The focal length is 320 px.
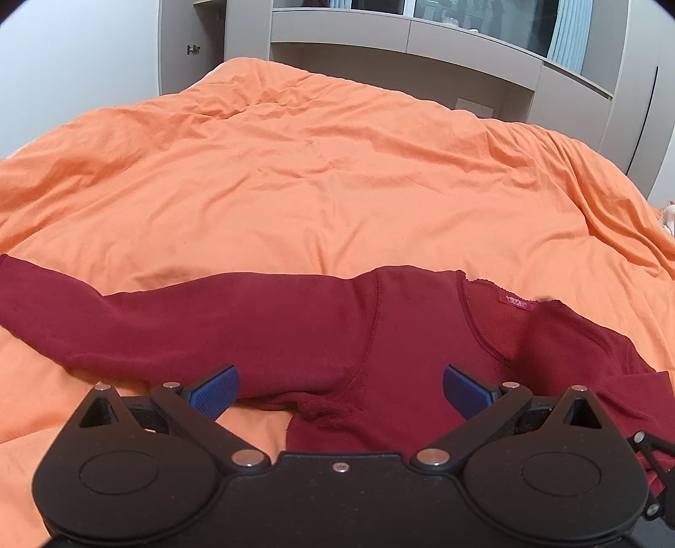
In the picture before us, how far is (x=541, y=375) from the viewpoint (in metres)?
0.264

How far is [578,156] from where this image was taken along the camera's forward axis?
577 millimetres

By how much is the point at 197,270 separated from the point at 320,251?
14.5 centimetres

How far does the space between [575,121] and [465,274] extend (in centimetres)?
162.8

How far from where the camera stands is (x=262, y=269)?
13.27 inches

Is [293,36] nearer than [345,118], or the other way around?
[345,118]

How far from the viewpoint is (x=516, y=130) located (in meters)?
0.654

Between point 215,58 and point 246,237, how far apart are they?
2.047 metres

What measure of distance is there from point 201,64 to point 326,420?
2.174 meters

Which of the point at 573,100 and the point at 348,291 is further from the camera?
the point at 573,100

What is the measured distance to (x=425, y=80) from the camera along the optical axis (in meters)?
1.396

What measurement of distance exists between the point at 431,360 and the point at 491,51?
161.2cm

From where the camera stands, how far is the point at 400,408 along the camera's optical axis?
0.774ft

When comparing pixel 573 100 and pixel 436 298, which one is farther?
pixel 573 100

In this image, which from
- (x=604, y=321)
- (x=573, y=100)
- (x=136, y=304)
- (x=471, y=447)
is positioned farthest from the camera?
(x=573, y=100)

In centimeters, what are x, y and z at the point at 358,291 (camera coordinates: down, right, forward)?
(0.1, 1.8, 33.2)

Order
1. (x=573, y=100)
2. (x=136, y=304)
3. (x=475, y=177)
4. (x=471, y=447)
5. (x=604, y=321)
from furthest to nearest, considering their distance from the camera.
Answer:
(x=573, y=100) → (x=475, y=177) → (x=604, y=321) → (x=136, y=304) → (x=471, y=447)

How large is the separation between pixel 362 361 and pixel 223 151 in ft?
1.693

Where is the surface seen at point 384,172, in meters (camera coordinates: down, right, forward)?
(-0.223, 0.081, 0.560)

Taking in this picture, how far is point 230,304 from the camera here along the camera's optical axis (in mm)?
279

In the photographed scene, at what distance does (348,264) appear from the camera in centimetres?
36.9

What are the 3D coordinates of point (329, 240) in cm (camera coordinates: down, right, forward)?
(-6.4, -1.5, 39.3)

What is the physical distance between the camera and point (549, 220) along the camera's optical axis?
0.523 metres
